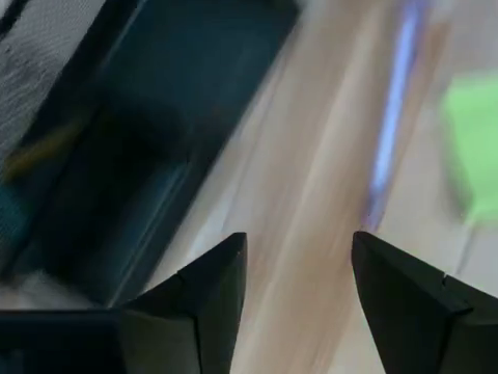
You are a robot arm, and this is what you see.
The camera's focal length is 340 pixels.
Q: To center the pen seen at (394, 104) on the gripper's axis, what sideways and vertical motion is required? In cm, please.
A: Right: 5.5 cm, up: 3.7 cm.
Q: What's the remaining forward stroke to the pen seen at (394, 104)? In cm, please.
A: 8.9 cm.
